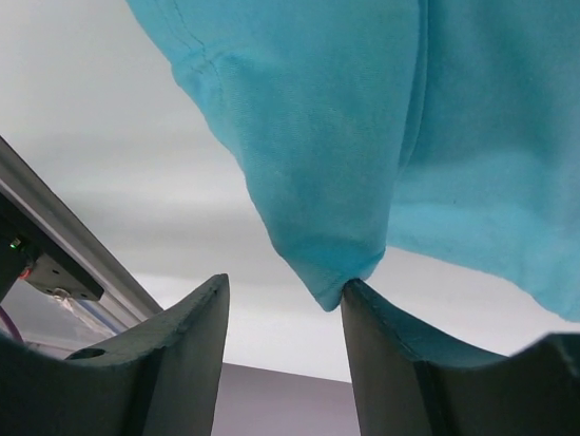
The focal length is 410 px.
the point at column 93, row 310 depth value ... 41.7 cm.
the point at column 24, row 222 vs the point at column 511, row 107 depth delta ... 15.3 cm.
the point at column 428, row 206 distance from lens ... 19.0 cm.
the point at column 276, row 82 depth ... 13.3 cm.
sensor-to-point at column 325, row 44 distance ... 12.6 cm.
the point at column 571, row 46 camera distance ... 11.9 cm.
